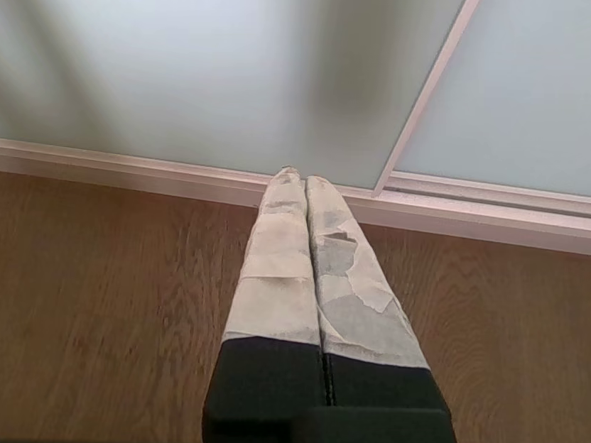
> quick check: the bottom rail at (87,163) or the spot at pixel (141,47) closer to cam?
the spot at pixel (141,47)
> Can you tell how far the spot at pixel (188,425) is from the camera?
about 62.7 cm
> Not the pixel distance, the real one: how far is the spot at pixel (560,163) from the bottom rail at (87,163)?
about 69.0 cm
